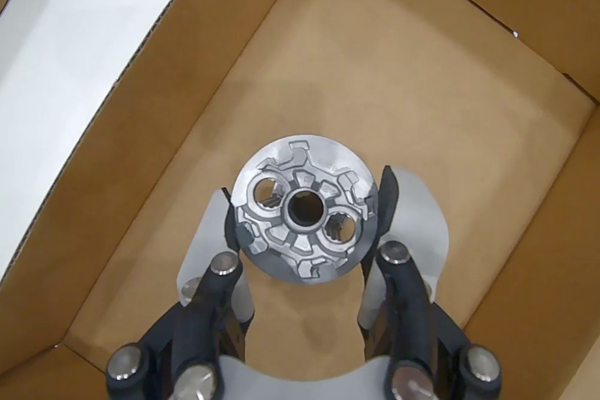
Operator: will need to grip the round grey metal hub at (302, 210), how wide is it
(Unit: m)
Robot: Somewhere near 0.052 meters.
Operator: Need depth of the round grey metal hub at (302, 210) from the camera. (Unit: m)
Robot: The round grey metal hub at (302, 210) sits about 0.107 meters away.
